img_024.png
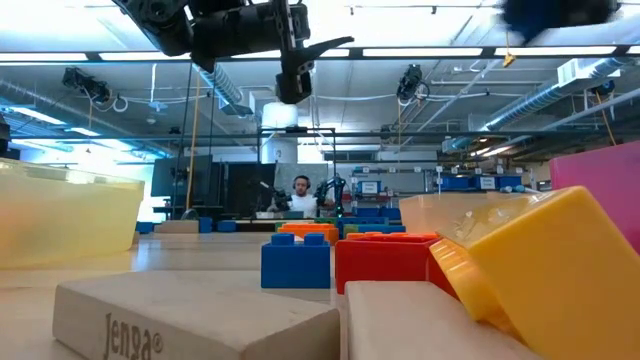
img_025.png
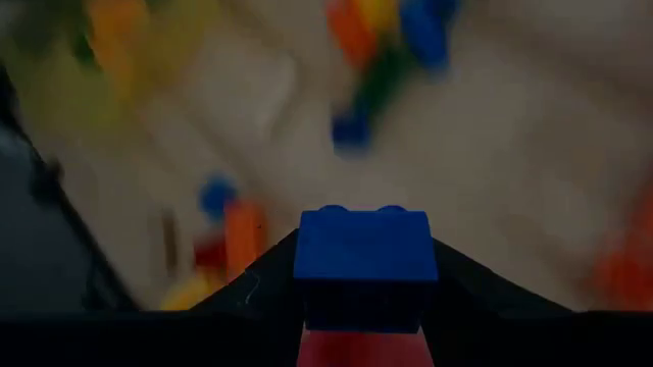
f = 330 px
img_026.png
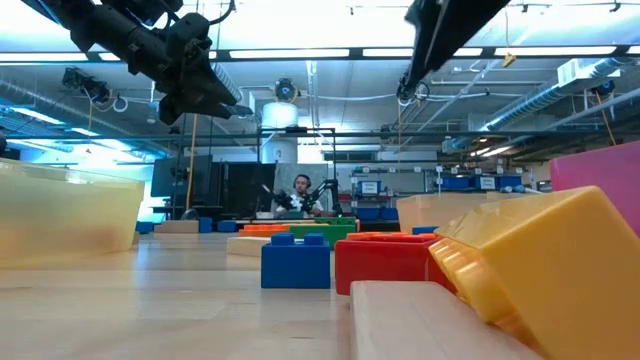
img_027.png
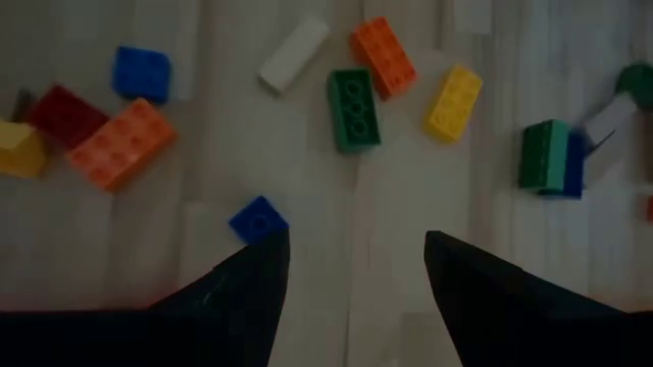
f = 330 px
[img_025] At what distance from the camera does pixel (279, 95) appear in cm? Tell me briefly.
About 33.1 centimetres from the camera.

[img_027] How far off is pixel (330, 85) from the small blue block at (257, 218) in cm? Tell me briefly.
Estimated: 12.1 centimetres.

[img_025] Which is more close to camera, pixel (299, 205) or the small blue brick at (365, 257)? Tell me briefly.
That's the small blue brick at (365, 257).

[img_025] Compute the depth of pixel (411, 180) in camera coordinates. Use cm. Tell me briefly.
Estimated at 29.3 centimetres.

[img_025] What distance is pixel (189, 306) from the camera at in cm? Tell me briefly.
Roughly 31.3 centimetres.

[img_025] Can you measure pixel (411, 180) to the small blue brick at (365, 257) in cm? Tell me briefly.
Roughly 22.4 centimetres in a straight line.

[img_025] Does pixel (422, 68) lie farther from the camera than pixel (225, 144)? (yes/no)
No.

